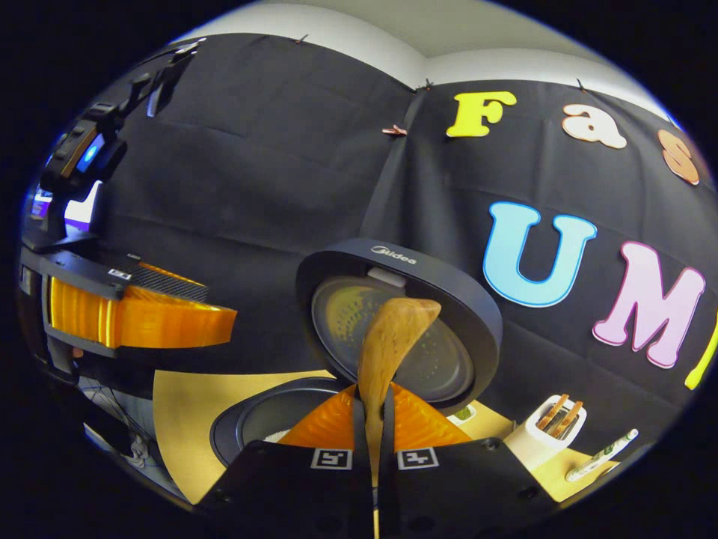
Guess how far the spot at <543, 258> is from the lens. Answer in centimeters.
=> 52
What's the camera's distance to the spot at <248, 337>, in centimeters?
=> 103
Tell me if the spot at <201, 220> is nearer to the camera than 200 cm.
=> Yes
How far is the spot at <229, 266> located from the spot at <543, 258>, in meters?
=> 1.09
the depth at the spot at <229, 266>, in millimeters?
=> 872
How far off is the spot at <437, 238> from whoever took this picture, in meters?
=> 0.72
